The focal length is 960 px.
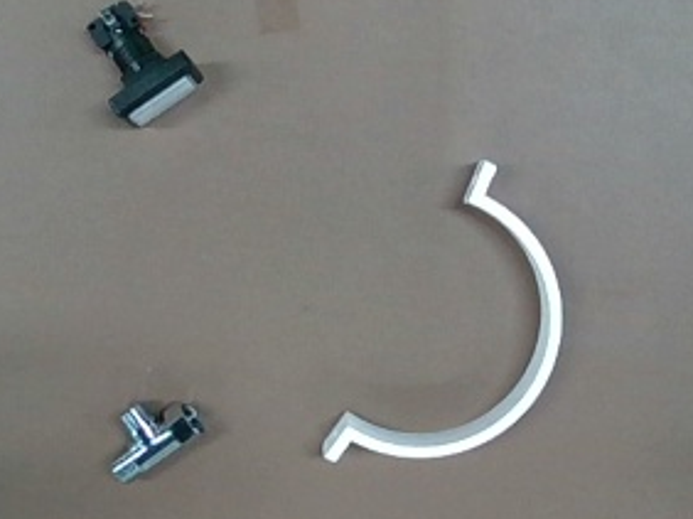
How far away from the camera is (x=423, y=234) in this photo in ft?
1.835

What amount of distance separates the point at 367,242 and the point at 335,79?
9.5cm

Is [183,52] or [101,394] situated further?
[101,394]

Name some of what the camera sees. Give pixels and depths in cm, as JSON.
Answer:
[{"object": "pale cap", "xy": [146, 75], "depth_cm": 52.2}, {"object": "white curved plastic strip", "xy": [551, 320], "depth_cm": 55.2}]

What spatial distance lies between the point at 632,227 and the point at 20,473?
393 mm

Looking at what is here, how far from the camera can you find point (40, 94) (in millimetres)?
545

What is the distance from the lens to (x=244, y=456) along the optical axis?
56.7 centimetres

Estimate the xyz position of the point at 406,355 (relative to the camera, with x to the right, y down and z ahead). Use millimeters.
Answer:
(35, 57, 565)

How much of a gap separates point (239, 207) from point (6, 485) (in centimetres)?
22.1

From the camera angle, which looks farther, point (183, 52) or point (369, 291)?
point (369, 291)

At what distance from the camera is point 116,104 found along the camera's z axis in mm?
522

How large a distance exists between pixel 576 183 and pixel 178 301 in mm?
242

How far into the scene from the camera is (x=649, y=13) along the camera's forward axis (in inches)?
21.76

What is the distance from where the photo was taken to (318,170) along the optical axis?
55.4 centimetres

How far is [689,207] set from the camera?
1.846 ft

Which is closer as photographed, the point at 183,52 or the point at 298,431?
the point at 183,52

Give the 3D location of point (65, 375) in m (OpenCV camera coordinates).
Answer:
(-0.168, 0.069, 0.560)

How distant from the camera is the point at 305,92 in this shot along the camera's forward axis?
1.805ft
